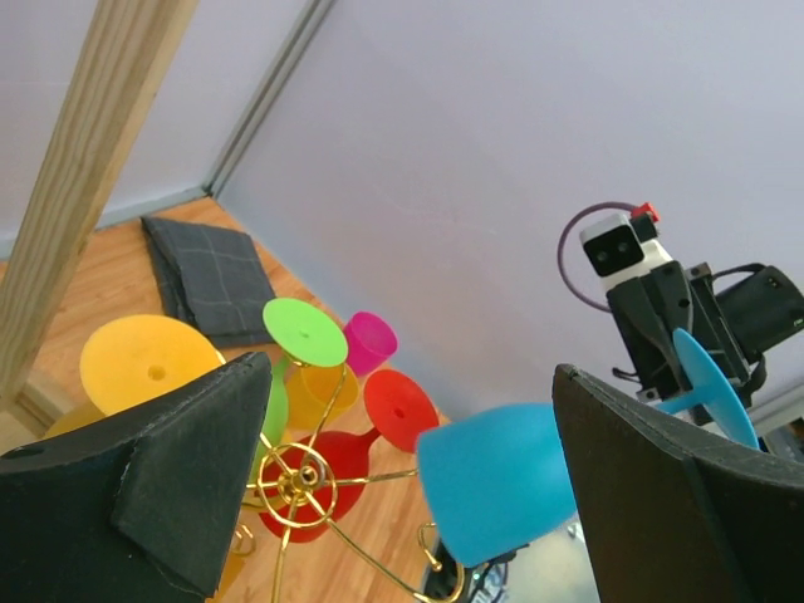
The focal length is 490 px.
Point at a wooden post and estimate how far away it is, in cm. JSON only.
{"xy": [132, 40], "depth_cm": 29.3}
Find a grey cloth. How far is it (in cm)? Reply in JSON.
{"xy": [214, 283], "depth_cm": 78.3}
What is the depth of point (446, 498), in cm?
27.0
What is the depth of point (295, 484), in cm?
30.9
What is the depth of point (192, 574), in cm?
10.0
